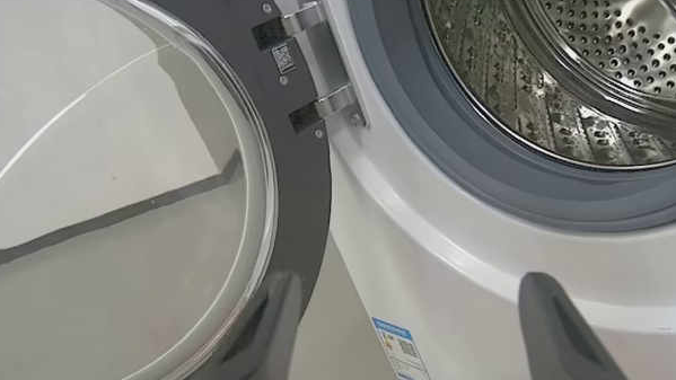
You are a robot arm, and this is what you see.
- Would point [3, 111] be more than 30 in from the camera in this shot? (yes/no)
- no
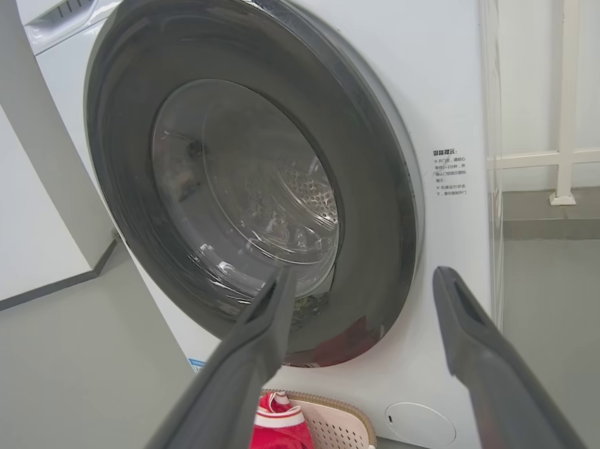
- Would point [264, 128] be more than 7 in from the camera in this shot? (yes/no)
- yes
